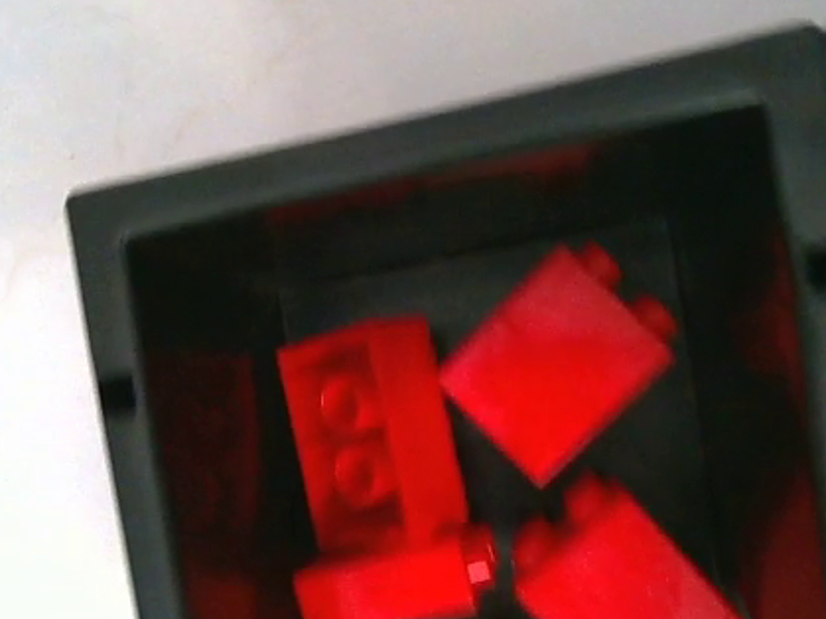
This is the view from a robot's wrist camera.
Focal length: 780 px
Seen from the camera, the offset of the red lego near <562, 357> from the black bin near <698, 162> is 0.02 m to the left, 0.03 m down and 0.02 m forward.
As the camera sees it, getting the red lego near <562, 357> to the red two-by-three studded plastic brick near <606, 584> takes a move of 0.01 m to the right, 0.05 m down and 0.00 m back.
